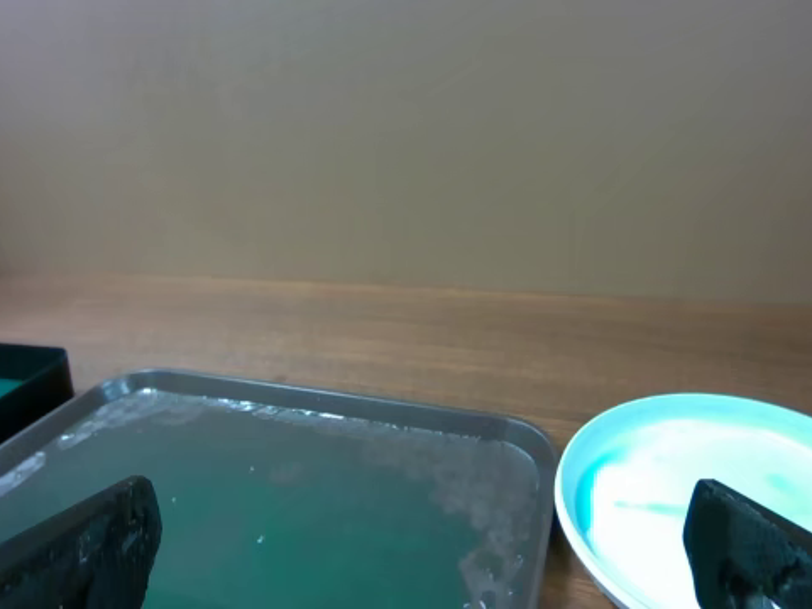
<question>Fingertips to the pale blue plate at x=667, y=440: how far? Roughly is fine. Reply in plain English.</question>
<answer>From the fingertips, the distance to the pale blue plate at x=667, y=440 comes to 32 centimeters.</answer>
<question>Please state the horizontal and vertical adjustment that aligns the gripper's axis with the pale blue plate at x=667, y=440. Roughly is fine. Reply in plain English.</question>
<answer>The sideways and vertical offset from the gripper's axis to the pale blue plate at x=667, y=440 is 16 centimeters to the right and 16 centimeters down.</answer>
